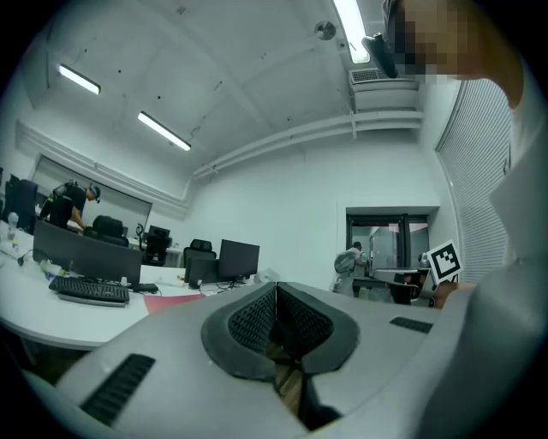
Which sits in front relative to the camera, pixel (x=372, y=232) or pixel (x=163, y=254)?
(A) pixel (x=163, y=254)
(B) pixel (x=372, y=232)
(B) pixel (x=372, y=232)
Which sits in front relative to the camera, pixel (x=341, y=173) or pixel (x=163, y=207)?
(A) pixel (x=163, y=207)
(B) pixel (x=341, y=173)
(B) pixel (x=341, y=173)
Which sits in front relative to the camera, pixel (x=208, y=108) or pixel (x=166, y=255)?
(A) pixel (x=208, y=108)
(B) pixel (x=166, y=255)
(A) pixel (x=208, y=108)
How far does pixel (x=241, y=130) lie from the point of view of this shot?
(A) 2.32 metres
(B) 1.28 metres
(A) 2.32 metres
